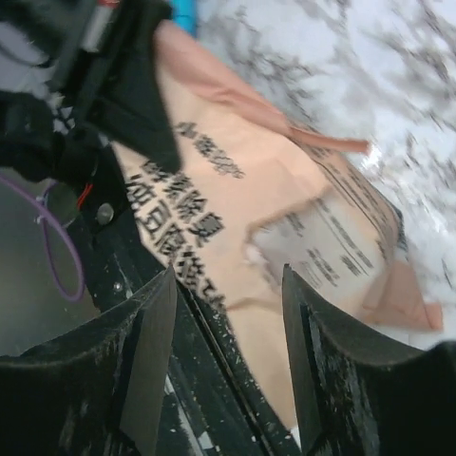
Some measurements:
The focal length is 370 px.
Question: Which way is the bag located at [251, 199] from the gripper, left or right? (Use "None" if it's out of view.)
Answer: Right

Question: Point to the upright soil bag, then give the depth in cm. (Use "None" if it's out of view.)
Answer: None

